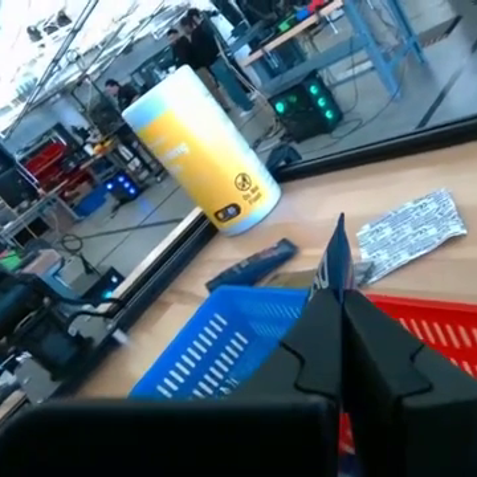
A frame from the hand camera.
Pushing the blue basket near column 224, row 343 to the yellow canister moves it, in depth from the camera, farther
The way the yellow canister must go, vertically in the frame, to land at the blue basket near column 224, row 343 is down.
